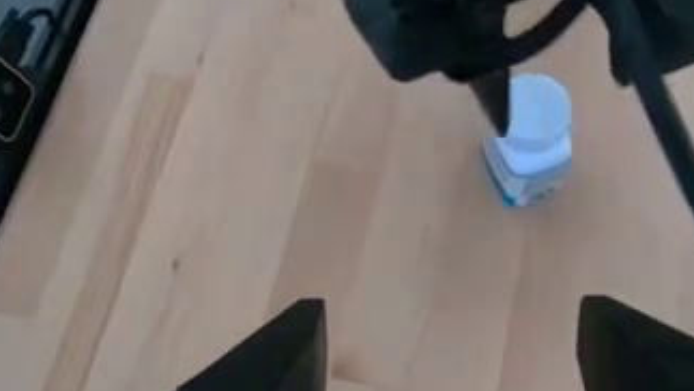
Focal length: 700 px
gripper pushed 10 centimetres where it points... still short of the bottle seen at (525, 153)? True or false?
true
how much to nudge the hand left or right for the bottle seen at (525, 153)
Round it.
Maybe 6 centimetres to the right.
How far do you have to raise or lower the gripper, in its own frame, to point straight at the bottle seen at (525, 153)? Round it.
It's 5 centimetres down in the gripper's frame.
